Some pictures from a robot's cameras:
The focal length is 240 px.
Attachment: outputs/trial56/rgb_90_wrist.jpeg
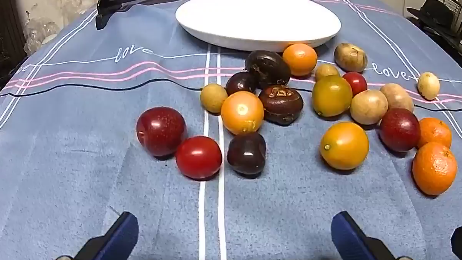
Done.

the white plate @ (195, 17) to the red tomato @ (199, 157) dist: 29 cm
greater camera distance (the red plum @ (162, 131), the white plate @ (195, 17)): the white plate
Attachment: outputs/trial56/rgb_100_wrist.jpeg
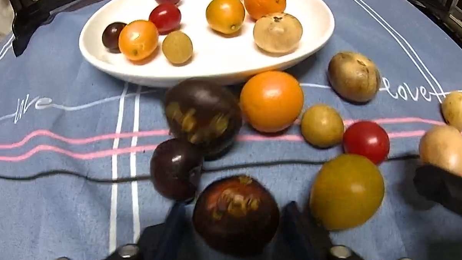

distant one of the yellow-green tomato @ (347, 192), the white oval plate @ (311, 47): the white oval plate
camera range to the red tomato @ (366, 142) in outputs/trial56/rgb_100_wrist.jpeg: 12 cm
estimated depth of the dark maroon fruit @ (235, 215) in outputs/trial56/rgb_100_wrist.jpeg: 10 cm
